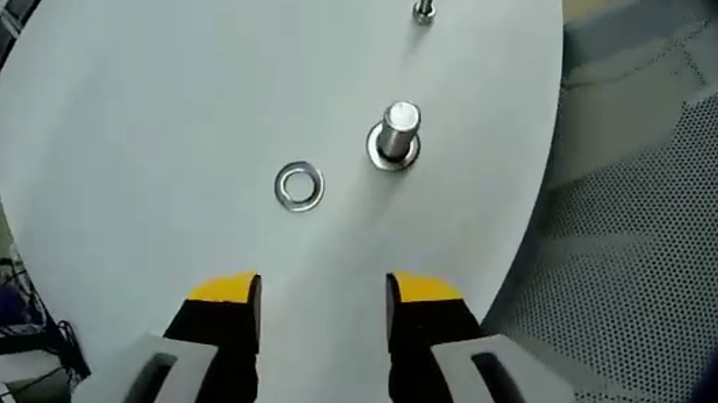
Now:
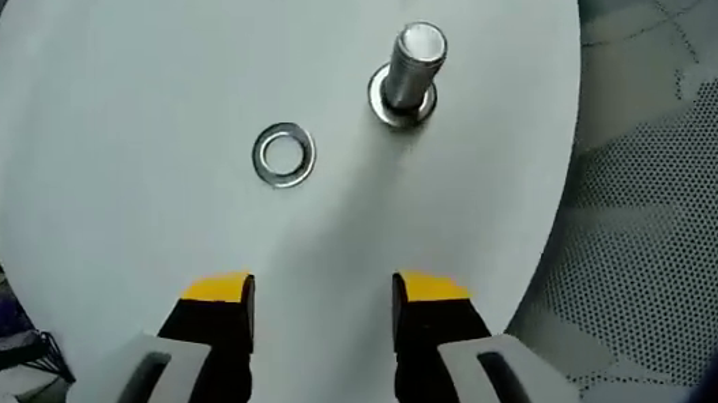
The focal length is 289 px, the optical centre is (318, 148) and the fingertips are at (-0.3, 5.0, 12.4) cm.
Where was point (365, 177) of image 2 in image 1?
[363, 208]
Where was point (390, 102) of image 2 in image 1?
[383, 151]
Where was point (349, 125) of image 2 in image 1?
[351, 166]
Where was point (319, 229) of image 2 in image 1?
[325, 246]
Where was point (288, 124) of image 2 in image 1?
[303, 163]
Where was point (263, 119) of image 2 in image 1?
[284, 156]
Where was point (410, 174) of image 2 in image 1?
[398, 207]
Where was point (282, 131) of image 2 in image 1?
[298, 168]
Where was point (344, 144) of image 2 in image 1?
[347, 180]
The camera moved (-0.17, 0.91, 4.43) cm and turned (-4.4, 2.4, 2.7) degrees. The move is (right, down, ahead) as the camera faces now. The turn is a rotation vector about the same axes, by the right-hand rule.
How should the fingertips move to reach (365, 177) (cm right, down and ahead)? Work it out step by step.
Match in image 1: (363, 208)
Lens distortion: too large to triangulate
Depth ≈ 15.4 cm
Right of the camera = (x − centre x) × depth ÷ focal length = (365 − 318) × 15.4 ÷ 289 = 2.5 cm
Down from the camera = (y − centre y) × depth ÷ focal length = (177 − 148) × 15.4 ÷ 289 = 1.5 cm
From the fingertips = (right, down, depth) − fingertips = (2.5, 1.5, 15.4) − (-0.3, 5.0, 12.4) = (2.8, -3.5, 3.0) cm
If I closed now, would that point be between the fingertips? no
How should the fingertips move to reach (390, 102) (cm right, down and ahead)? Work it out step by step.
Match in image 1: (383, 151)
Lens distortion: small
Without the rotation = (383, 151) rotated by (4.4, -2.4, -2.7) degrees = (370, 126)
Disparity in y = 126 − 102 = 24 px
Pixels from centre = 126 − 148 = -22 px
Depth = (focal length × move down − pixels from centre × move ahead) ÷ disparity = (289 × 0.91 − (-22) × 4.43) ÷ 24 = (262.99 − (-97.46)) ÷ 24 = 360.45 ÷ 24 = 15.0 cm
Right of the camera ≈ 3.9 cm
Down from the camera ≈ -2.4 cm
From the fingertips = (right, down, depth) − fingertips = (3.9, -2.4, 15.0) − (-0.3, 5.0, 12.4) = (4.2, -7.4, 2.6) cm
If I closed now, would that point be between the fingertips? no
